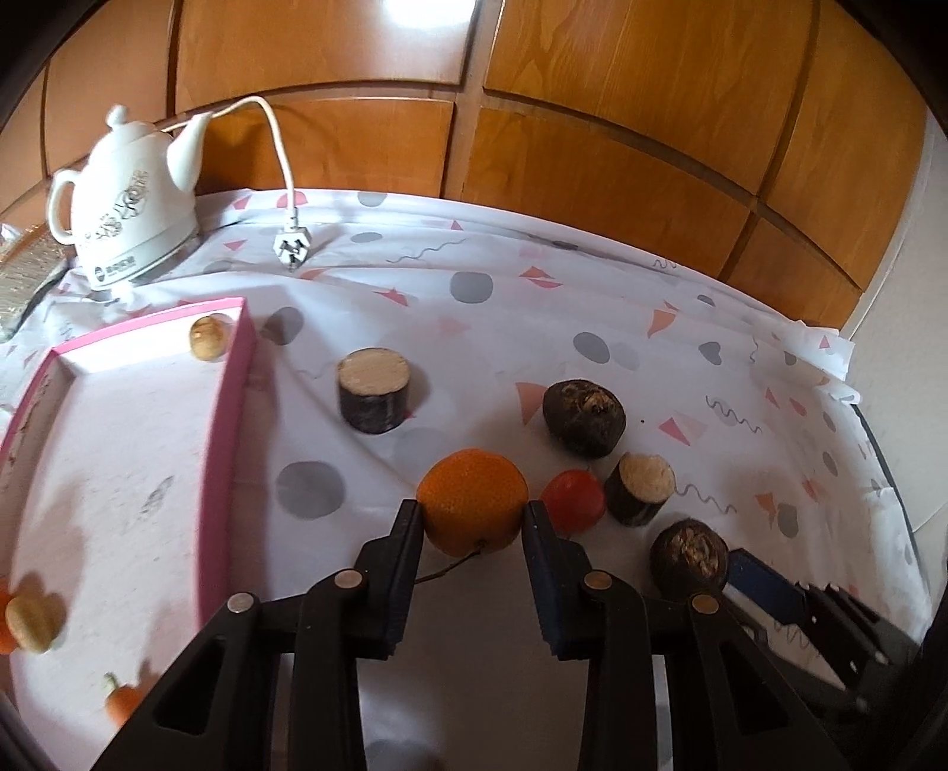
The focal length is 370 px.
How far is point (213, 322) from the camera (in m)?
0.166
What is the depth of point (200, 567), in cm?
8.4
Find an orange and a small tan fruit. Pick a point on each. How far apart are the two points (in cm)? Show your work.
Orange: at (472, 496), depth ≈ 11.3 cm
Small tan fruit: at (208, 333), depth ≈ 16.3 cm
Offset across the image ≈ 16.4 cm
Depth offset = 16.3 − 11.3 = 5.0 cm
Straight-line distance = √(offset across the image² + depth offset²) = √(16.4² + 5.0²) = 17.1 cm
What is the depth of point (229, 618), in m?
0.057
